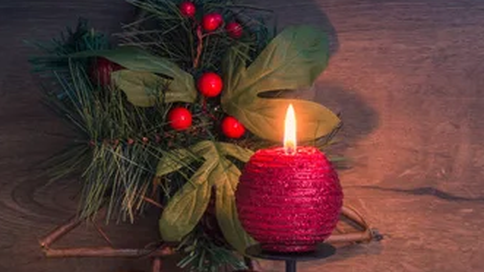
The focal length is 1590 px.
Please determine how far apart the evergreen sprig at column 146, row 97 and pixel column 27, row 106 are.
0.16 metres.
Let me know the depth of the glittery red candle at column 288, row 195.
1.11 metres.
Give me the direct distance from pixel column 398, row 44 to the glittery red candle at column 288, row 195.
0.26 metres.
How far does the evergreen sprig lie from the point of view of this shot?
1.21 metres.
